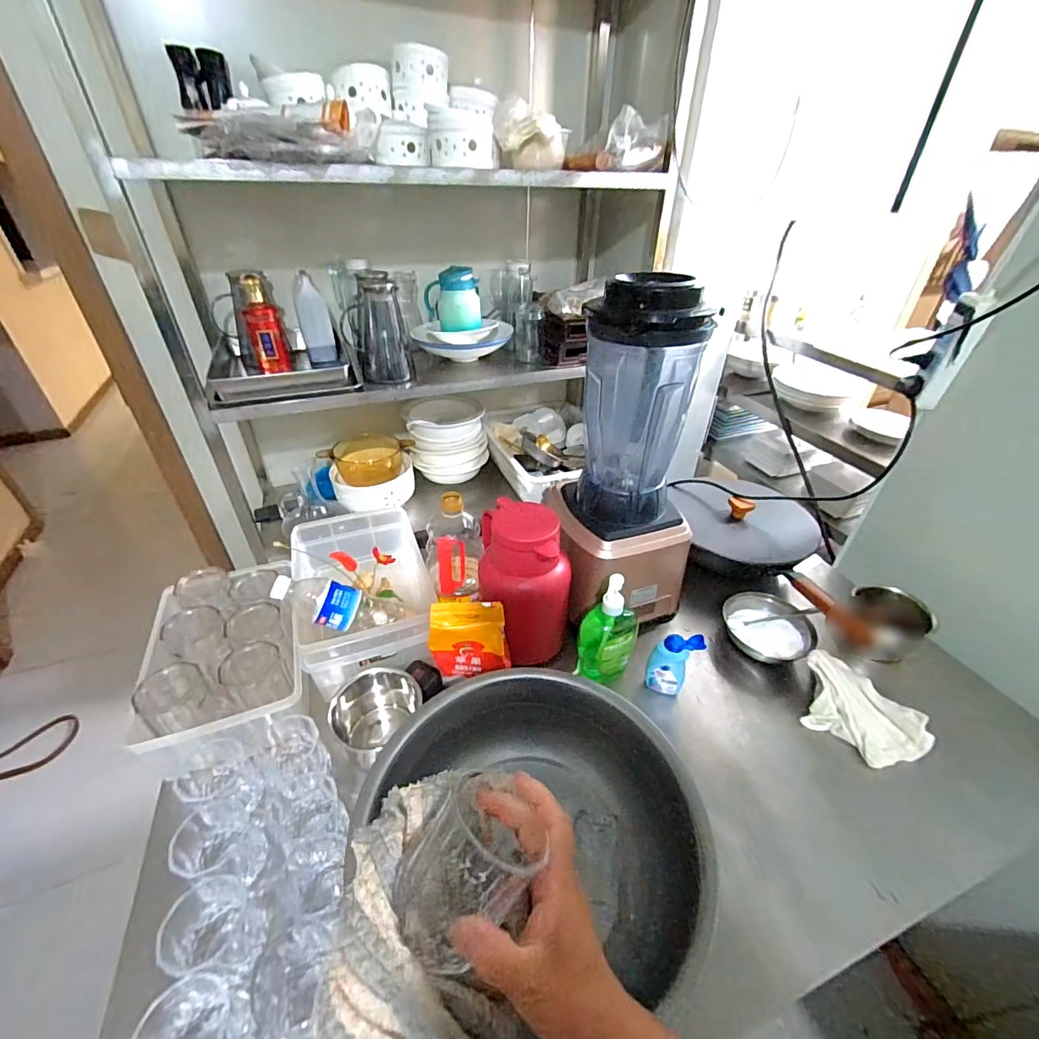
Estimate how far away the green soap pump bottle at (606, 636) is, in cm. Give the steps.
Opposite edges: (623, 575), (584, 678)
Real span ≈ 16.4 cm
Span in pixels = √((623 - 584)² + (678 - 575)²) = 110 px
Focal length ≈ 460 px
Depth = focal length × real span / span in pixels = 460 × 16.4 / 110 = 68.6 cm
